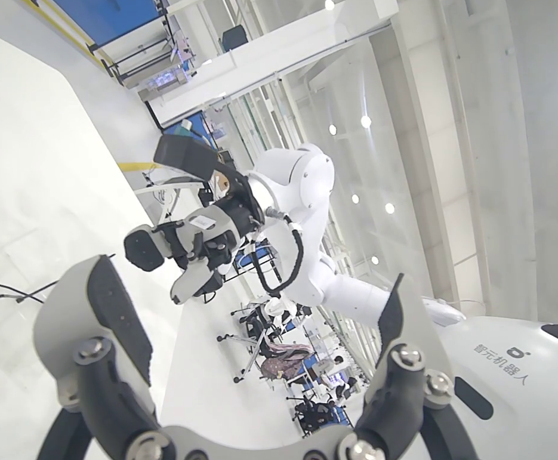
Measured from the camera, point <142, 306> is 47 centimeters away.
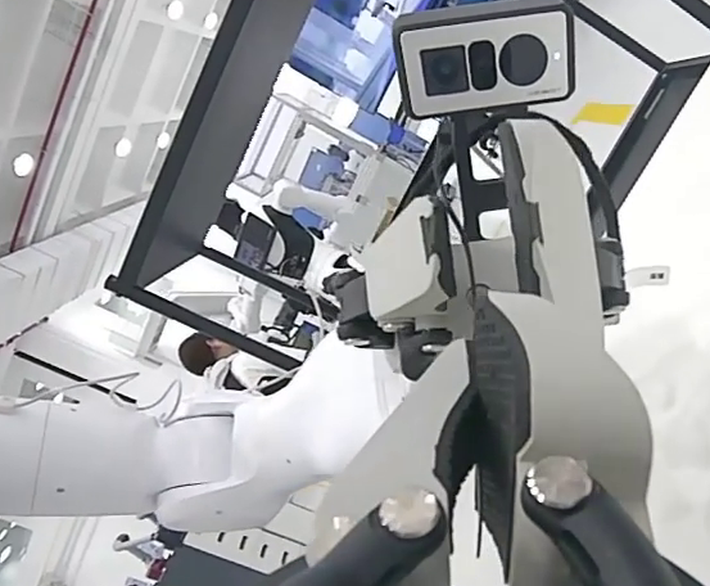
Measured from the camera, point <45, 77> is 405 centimeters away.
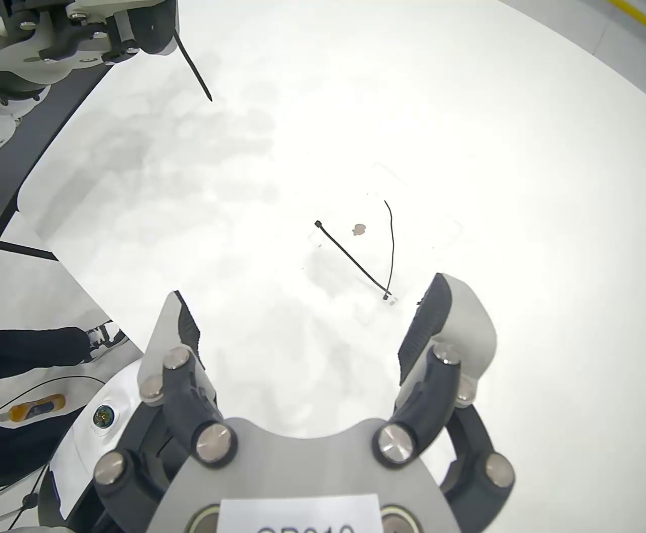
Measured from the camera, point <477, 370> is 8 centimeters away.
